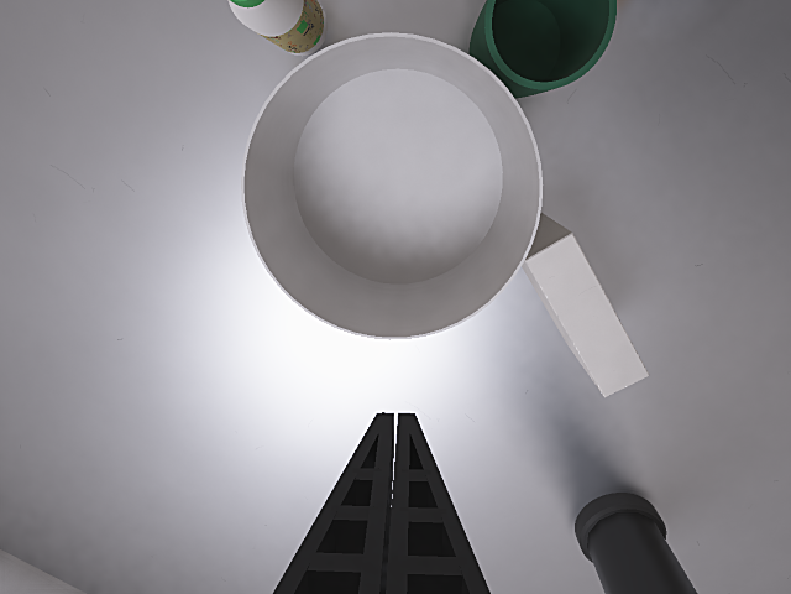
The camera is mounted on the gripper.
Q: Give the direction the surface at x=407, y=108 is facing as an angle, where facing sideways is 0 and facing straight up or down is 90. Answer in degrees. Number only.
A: 90
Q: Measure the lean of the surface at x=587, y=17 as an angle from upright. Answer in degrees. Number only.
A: 0
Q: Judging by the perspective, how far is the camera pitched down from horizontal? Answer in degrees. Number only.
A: 70
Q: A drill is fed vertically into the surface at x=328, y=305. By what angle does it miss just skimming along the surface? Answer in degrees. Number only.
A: 1
